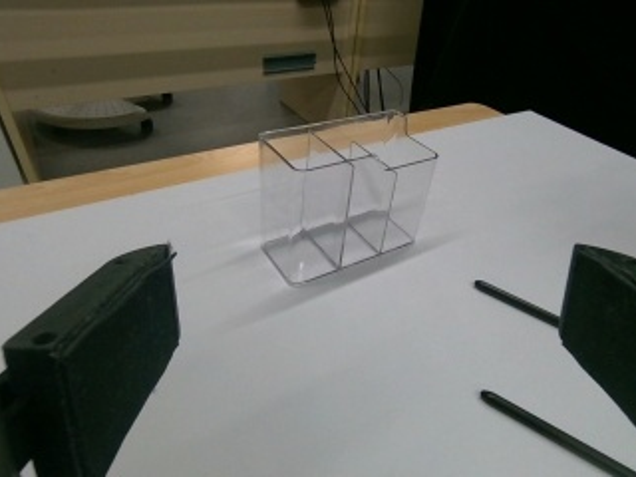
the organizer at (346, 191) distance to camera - 29.8 cm
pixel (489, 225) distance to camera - 41.5 cm
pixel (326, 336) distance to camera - 29.3 cm
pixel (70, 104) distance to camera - 129.0 cm
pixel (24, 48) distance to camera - 115.4 cm
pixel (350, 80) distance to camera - 175.8 cm
